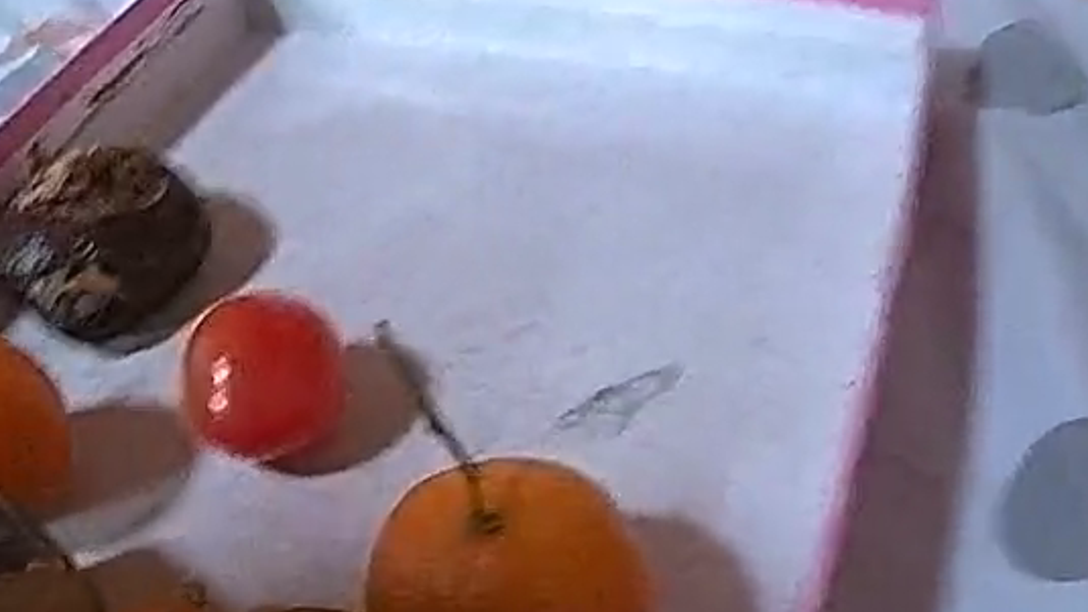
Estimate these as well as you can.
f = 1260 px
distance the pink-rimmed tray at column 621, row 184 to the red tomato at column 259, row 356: 10 cm
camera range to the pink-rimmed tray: 26 cm
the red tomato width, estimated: 3 cm
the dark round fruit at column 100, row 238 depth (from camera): 24 cm
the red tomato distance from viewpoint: 21 cm
